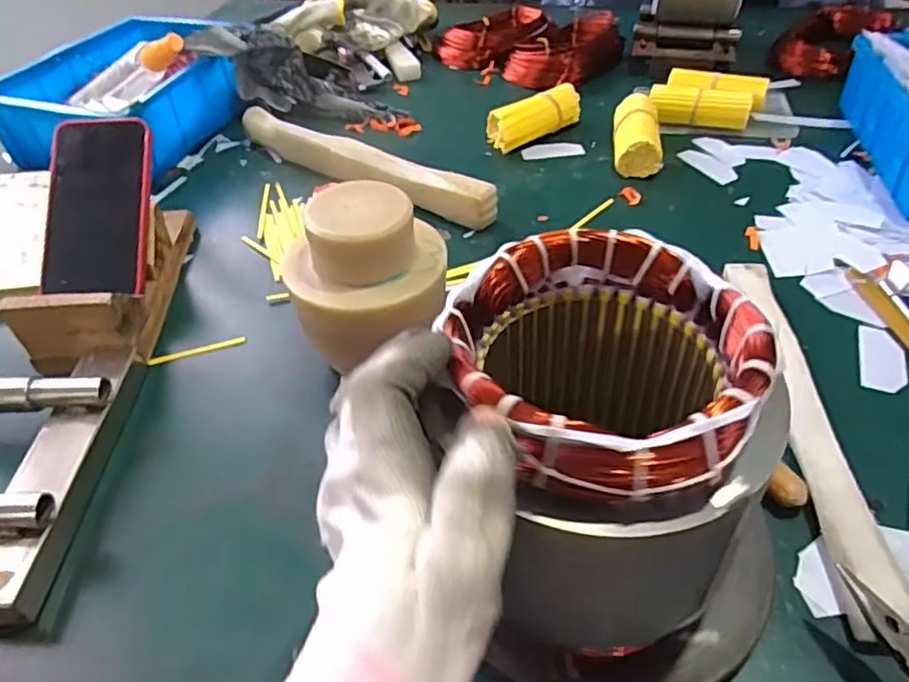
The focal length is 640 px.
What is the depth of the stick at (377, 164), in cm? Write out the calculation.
Edges: (243, 127), (497, 212)
True size across the view ~ 28.3 cm
Size in the image = sqrt((497 - 243)**2 + (212 - 127)**2) = 268 px
Distance from the camera = focal length * true size / size in the image = 640 * 28.3 / 268 = 67.6 cm
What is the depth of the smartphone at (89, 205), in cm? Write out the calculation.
Edges: (104, 118), (94, 293)
True size across the view ~ 14.5 cm
Size in the image = sqrt((104 - 94)**2 + (293 - 118)**2) = 175 px
Distance from the camera = focal length * true size / size in the image = 640 * 14.5 / 175 = 53.0 cm
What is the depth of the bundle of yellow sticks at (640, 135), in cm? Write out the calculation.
Edges: (635, 92), (639, 179)
True size across the view ~ 9.5 cm
Size in the image = sqrt((639 - 635)**2 + (179 - 92)**2) = 87 px
Distance from the camera = focal length * true size / size in the image = 640 * 9.5 / 87 = 69.9 cm
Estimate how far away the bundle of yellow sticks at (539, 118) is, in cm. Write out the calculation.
Edges: (486, 137), (580, 96)
True size across the view ~ 11.7 cm
Size in the image = sqrt((580 - 486)**2 + (137 - 96)**2) = 103 px
Distance from the camera = focal length * true size / size in the image = 640 * 11.7 / 103 = 72.7 cm
